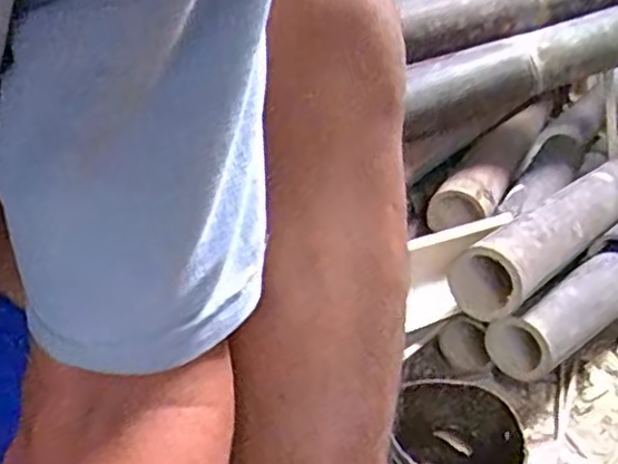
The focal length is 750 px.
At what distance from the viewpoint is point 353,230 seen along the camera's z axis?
32.8cm

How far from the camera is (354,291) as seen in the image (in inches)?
13.06

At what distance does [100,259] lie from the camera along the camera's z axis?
0.245 m

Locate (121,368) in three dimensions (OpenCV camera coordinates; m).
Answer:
(-0.067, 0.049, 0.270)

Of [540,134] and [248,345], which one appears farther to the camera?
[540,134]

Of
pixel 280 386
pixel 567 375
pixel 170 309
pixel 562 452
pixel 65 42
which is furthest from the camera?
pixel 567 375

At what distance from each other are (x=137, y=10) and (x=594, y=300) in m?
0.631

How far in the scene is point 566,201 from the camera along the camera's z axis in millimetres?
763

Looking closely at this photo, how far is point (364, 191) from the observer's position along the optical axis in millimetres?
328

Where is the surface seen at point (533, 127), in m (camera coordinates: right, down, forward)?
(0.334, -0.155, 1.105)

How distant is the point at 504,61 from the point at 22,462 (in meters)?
0.702

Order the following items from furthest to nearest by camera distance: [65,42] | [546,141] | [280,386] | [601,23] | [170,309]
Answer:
[546,141] → [601,23] → [280,386] → [170,309] → [65,42]

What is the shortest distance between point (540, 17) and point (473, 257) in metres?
0.409

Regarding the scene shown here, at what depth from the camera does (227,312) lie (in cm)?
28.7

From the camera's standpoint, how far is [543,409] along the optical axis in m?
0.716

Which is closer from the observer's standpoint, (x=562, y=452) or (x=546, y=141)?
(x=562, y=452)

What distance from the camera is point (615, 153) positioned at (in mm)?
1088

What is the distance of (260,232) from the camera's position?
295 millimetres

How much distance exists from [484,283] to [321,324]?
13.19 inches

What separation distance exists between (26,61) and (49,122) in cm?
1.9

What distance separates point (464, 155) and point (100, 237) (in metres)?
0.693

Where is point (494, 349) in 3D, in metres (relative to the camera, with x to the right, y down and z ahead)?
(0.176, 0.111, 0.703)

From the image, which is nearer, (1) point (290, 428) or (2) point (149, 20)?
(2) point (149, 20)
